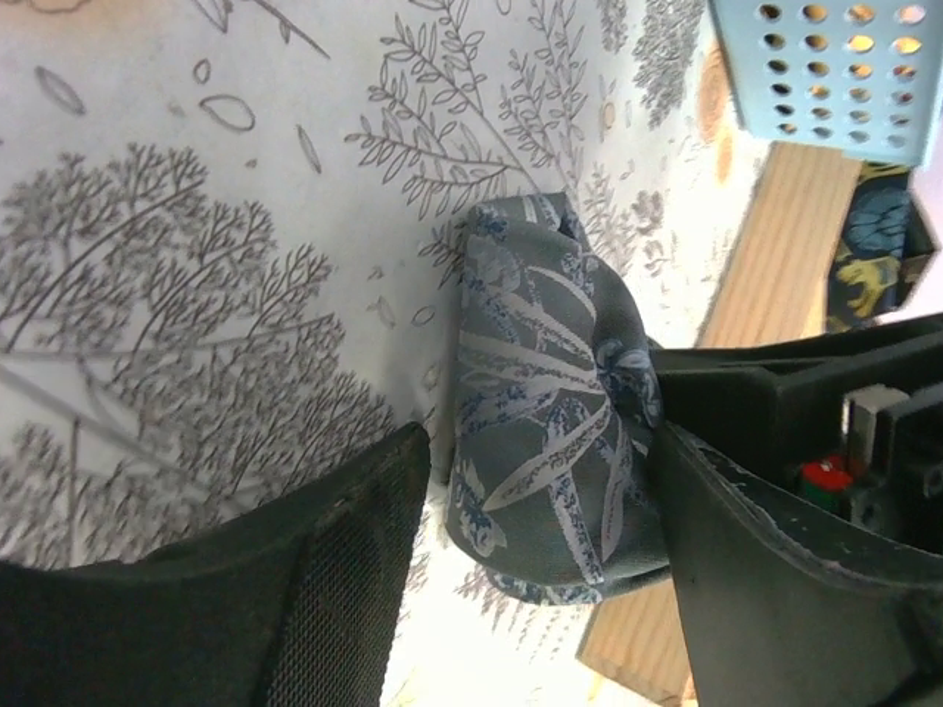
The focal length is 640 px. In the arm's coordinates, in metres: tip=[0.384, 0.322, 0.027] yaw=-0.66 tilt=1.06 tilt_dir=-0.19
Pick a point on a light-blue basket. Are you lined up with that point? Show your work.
Light-blue basket: pixel (840, 65)
Spot straight below the gripper: (451, 409)
Offset right in the image ≈ 0.183 m
Offset up in the image ≈ 0.075 m
Image right, in the arm's axes = (cos(yaw), sin(yaw)) = (cos(-0.66), sin(-0.66)) = (0.790, -0.613)
Image up, in the arm's axes = (-sin(yaw), cos(yaw)) = (0.613, 0.790)
Move = offset right * image right + offset up * image up = 0.183 * (0.790, -0.613) + 0.075 * (0.613, 0.790) = (0.191, -0.053) m
Goal = tip + move = (0.384, 0.322) + (0.191, -0.053) = (0.575, 0.269) m
Distance to move = sqrt(0.191^2 + (-0.053)^2) = 0.198 m
Lined up (within 0.02 m)? 0.198 >= 0.02, so no
